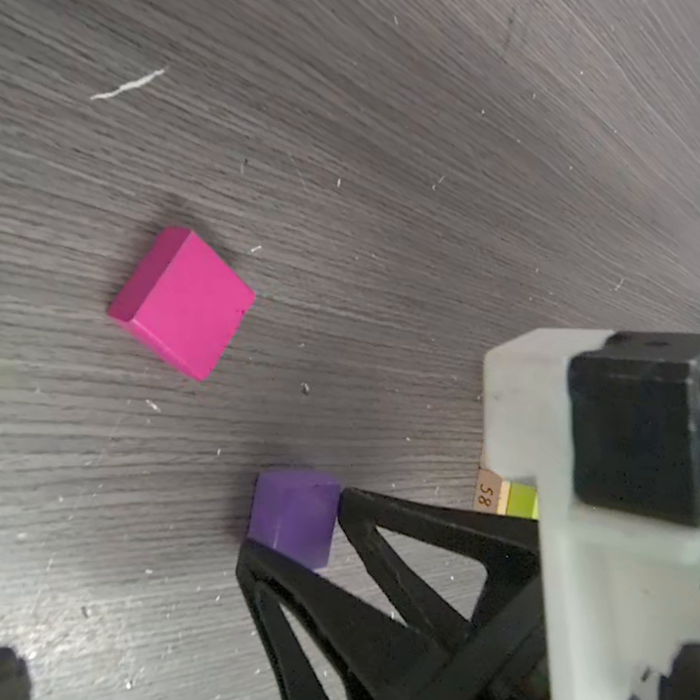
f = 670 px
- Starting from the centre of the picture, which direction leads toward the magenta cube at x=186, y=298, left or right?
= left
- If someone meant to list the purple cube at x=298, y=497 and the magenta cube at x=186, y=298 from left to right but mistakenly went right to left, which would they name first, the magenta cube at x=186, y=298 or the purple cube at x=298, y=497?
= the purple cube
